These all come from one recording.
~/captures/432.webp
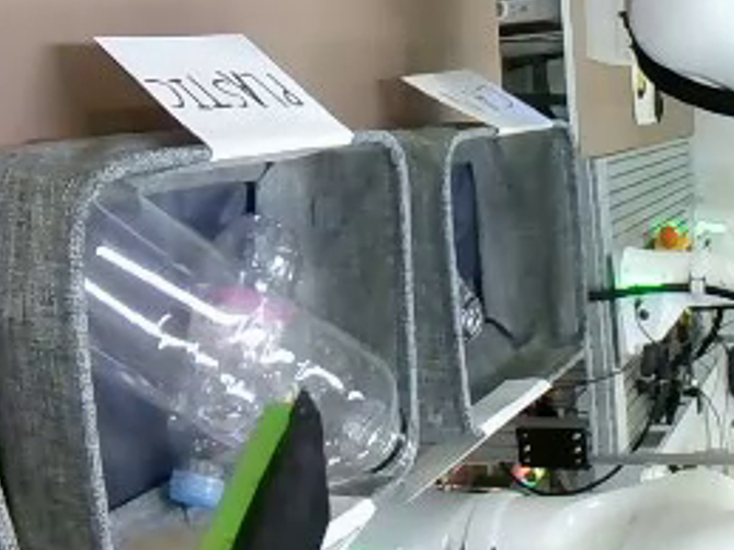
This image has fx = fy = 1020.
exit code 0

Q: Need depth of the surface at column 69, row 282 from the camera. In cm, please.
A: 37
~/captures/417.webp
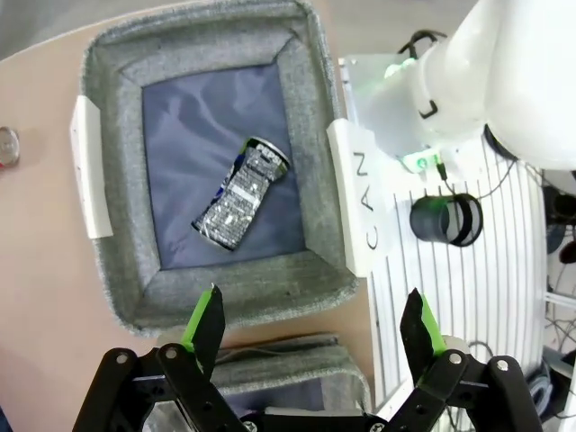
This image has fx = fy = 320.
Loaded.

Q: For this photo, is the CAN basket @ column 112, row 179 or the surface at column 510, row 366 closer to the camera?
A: surface at column 510, row 366
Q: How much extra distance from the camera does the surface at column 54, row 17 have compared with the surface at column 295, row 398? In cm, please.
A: 53
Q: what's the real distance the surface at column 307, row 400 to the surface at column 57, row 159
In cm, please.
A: 39
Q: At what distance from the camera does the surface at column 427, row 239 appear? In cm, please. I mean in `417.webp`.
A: 48
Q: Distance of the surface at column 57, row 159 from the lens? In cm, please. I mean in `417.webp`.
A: 29
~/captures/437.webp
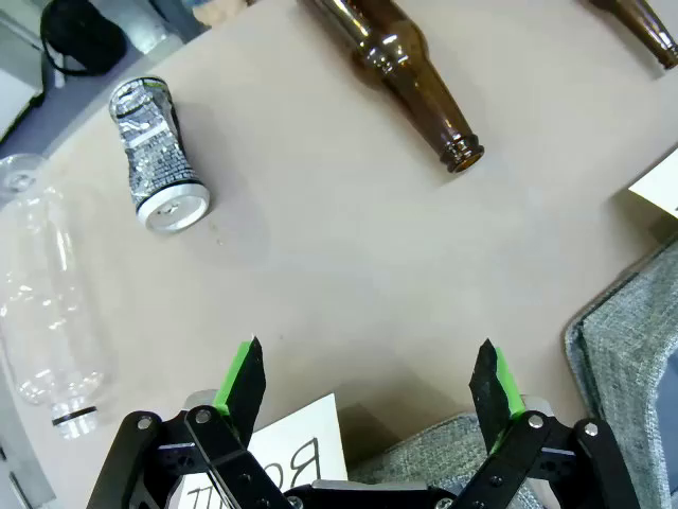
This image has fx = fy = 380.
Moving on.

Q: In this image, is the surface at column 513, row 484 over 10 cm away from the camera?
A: No
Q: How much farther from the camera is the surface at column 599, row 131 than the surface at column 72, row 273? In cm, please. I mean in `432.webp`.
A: 85
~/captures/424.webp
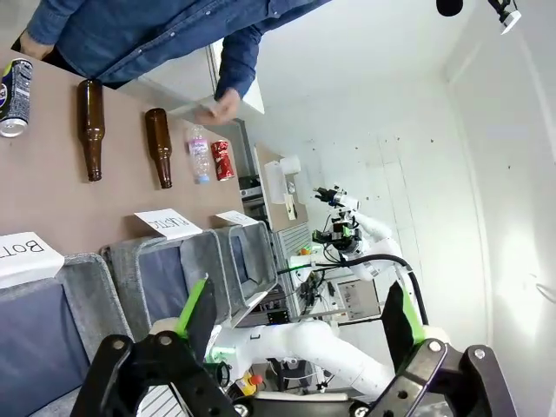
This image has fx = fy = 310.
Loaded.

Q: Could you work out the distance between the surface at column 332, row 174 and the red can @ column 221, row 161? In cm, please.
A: 185
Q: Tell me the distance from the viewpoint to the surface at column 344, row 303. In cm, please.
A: 212
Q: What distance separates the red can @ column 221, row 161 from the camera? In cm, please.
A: 91
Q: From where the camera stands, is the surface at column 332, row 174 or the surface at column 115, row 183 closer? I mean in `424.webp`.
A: surface at column 115, row 183
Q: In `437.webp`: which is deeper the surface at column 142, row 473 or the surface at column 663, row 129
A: surface at column 663, row 129
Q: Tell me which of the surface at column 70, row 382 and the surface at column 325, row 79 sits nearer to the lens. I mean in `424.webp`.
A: surface at column 70, row 382
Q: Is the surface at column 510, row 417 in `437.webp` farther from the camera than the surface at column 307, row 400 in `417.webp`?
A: No
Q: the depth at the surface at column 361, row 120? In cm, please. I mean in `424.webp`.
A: 254
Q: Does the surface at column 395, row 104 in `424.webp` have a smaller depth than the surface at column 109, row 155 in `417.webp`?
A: No
